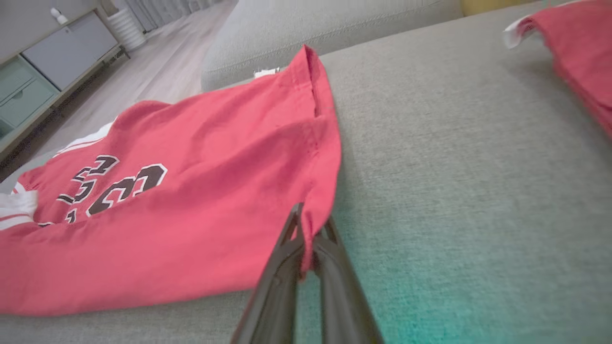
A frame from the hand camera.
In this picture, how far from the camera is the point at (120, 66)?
~233.0 centimetres
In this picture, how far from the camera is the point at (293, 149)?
~15.3 centimetres
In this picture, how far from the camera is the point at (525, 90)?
~15.1 centimetres
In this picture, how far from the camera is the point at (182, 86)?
~143.1 centimetres
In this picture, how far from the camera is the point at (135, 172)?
~20.9 centimetres
